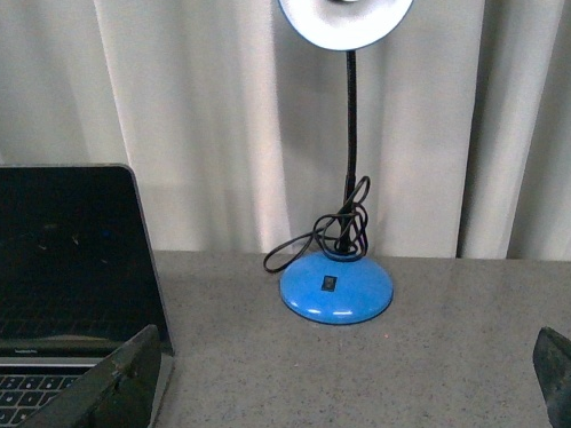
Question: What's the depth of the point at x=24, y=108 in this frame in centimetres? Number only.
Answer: 59.9

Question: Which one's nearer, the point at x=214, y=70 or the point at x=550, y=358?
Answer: point at x=550, y=358

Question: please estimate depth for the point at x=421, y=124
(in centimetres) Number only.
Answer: 54.9

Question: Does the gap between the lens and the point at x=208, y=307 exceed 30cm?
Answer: Yes.

